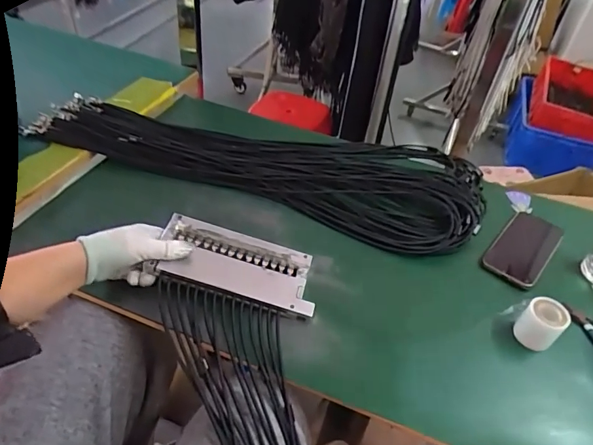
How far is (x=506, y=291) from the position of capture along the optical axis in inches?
24.36

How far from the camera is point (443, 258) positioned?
25.77 inches

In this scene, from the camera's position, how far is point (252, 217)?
27.08 inches

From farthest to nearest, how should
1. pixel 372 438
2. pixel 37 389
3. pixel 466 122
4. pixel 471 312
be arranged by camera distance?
pixel 466 122
pixel 372 438
pixel 471 312
pixel 37 389

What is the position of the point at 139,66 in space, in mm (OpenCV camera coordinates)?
(-320, -318, 904)

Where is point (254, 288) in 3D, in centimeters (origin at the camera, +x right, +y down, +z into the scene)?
(-5.3, 8.3, 55.6)

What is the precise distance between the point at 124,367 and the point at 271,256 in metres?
0.23

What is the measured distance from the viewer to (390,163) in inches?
31.18

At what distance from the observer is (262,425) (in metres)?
0.48

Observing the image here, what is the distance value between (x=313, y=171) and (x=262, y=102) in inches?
33.75

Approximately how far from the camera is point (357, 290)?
1.982 ft

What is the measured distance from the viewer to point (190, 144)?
75.3 centimetres

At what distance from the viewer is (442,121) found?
2.18 metres

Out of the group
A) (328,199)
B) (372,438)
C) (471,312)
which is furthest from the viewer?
(372,438)

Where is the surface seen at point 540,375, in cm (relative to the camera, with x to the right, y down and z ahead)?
(29.5, 18.5, 53.6)

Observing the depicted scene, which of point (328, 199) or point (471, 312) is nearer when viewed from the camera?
point (471, 312)

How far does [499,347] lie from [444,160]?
368 mm

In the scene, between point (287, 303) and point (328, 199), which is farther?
point (328, 199)

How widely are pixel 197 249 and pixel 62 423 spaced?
248mm

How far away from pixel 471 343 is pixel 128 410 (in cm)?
45.1

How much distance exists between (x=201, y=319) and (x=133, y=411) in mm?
179

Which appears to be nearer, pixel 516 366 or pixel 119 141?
pixel 516 366

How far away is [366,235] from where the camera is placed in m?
0.67
